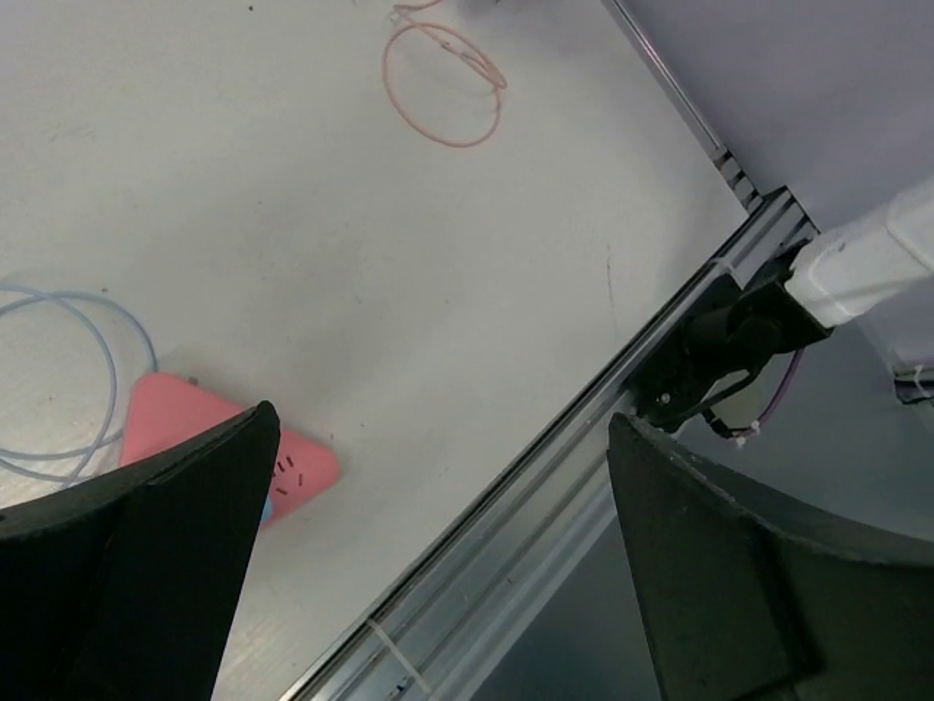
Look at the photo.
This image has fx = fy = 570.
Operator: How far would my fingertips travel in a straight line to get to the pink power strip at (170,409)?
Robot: About 255 millimetres from the pink power strip at (170,409).
